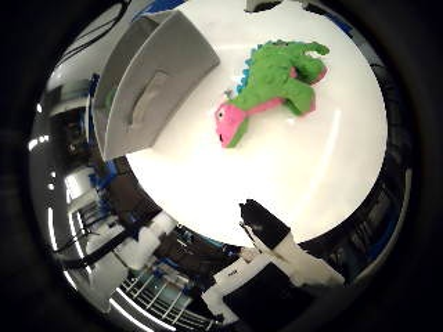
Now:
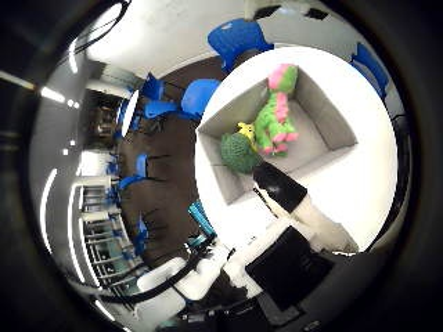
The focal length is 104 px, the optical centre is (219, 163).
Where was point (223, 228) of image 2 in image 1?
[154, 193]
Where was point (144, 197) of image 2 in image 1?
[129, 193]
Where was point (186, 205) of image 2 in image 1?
hidden
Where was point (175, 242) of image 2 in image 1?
hidden
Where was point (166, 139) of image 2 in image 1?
hidden
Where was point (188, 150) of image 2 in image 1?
hidden
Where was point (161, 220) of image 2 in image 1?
[150, 210]
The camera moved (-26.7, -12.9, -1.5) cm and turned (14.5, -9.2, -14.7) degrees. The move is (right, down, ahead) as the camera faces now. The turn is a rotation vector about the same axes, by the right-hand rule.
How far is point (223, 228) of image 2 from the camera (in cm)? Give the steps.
In image 1: (154, 193)
Lens distortion: too large to triangulate
Depth ≈ 41.0 cm
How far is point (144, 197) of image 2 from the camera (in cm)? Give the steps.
In image 1: (129, 193)
Lens distortion: too large to triangulate
Depth ≈ 255.3 cm
